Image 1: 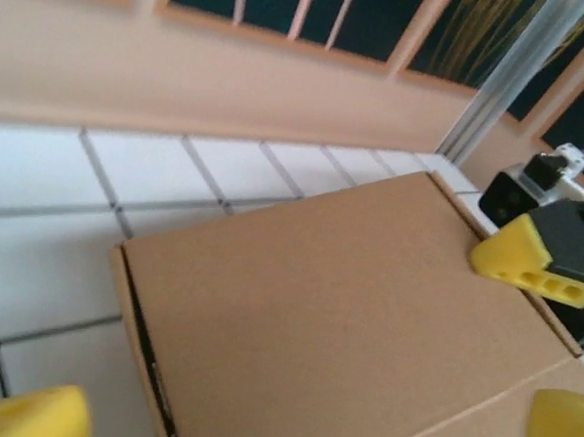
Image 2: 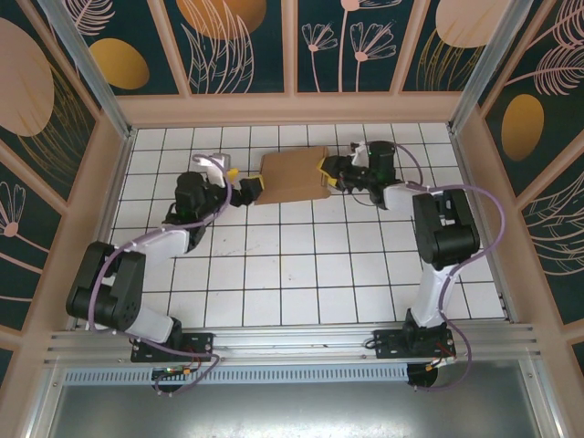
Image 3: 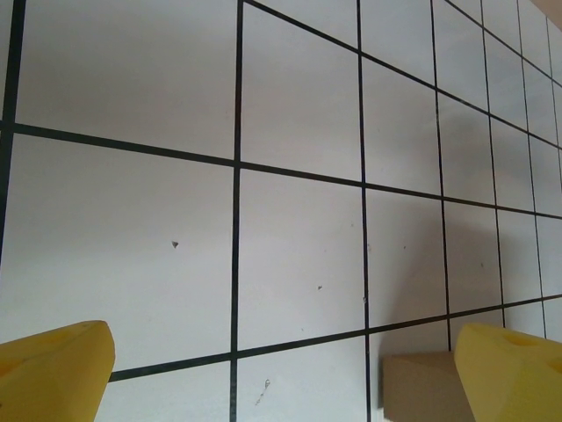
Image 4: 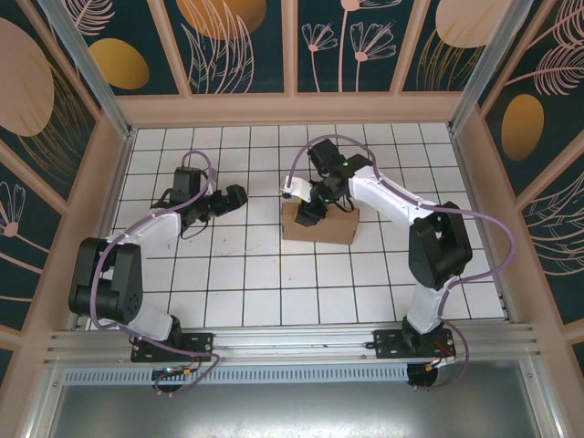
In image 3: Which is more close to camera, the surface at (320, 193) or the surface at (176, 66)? the surface at (176, 66)
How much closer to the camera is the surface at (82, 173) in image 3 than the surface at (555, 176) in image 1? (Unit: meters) 0.165 m
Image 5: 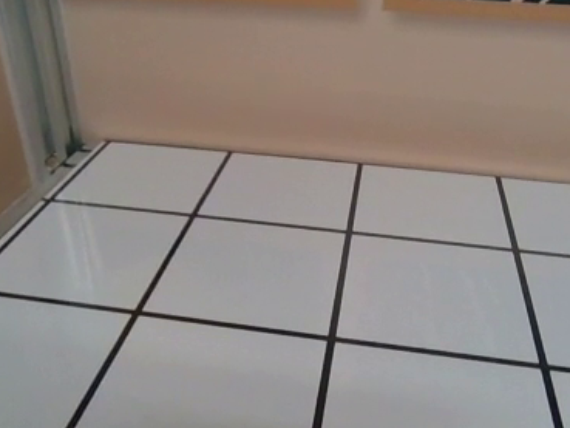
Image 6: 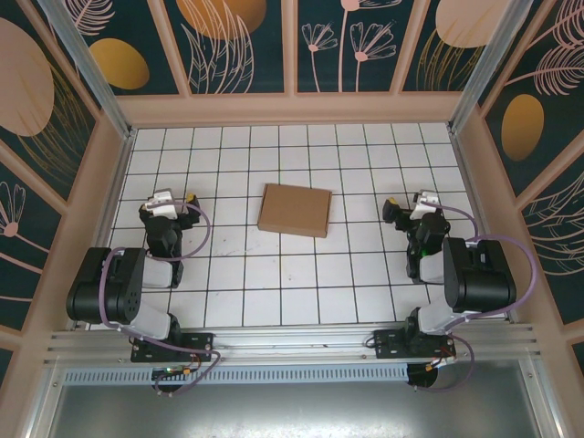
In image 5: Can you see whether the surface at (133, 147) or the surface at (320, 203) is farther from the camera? the surface at (133, 147)
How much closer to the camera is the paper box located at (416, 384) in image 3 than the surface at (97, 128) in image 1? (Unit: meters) 0.211 m
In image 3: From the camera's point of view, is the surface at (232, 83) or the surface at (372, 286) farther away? the surface at (372, 286)
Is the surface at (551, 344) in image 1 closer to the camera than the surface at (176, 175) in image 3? nope
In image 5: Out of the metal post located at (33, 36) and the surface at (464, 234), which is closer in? the surface at (464, 234)
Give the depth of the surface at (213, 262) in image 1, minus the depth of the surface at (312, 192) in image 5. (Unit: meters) -0.182 m
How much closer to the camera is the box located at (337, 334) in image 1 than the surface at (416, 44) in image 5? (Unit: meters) 0.234 m
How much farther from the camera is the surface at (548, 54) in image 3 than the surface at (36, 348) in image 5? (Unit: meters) 0.210 m
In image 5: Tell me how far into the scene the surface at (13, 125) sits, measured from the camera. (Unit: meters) 0.487 m
